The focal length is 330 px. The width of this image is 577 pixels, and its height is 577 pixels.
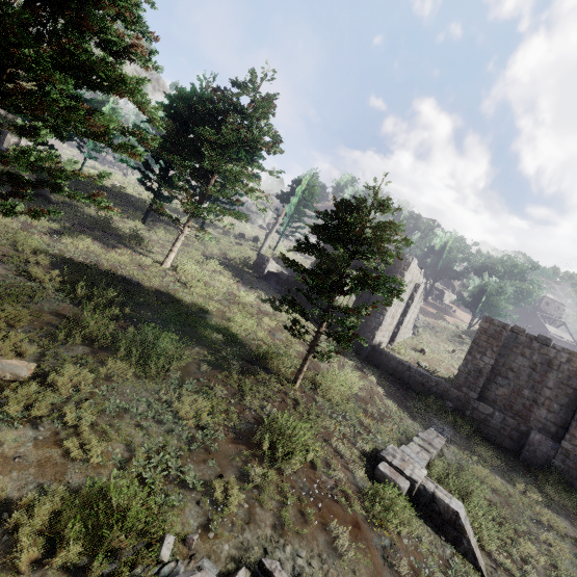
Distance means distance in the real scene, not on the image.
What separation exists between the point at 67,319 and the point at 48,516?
5.81 meters

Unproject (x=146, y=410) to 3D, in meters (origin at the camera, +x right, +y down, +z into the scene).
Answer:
(-3.22, 2.75, 7.91)

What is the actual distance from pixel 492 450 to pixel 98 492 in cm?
1659

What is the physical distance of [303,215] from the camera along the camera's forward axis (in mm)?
36196

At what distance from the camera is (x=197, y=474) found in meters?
6.96

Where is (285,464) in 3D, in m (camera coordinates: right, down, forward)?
(-0.05, 4.13, 8.09)

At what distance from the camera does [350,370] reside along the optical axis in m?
16.6

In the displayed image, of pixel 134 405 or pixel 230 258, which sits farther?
pixel 230 258

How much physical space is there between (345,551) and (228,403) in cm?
446

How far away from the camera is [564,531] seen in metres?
11.8

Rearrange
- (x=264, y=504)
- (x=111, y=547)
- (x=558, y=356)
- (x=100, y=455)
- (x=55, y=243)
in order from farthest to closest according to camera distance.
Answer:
1. (x=558, y=356)
2. (x=55, y=243)
3. (x=264, y=504)
4. (x=100, y=455)
5. (x=111, y=547)

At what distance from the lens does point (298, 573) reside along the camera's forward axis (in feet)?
19.9

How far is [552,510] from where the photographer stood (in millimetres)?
12789

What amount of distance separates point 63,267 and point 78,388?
6.58 meters

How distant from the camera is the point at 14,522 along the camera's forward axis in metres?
4.87

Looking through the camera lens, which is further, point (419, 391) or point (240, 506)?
point (419, 391)

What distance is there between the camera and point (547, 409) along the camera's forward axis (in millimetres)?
15775

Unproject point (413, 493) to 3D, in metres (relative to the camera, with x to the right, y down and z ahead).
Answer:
(3.51, 5.71, 9.44)

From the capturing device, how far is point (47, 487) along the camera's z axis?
554 cm

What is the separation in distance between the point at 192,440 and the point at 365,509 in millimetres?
4392

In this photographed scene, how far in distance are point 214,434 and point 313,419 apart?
3.62m

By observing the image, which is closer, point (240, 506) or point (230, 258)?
point (240, 506)

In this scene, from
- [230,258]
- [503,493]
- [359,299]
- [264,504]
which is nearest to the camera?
[264,504]
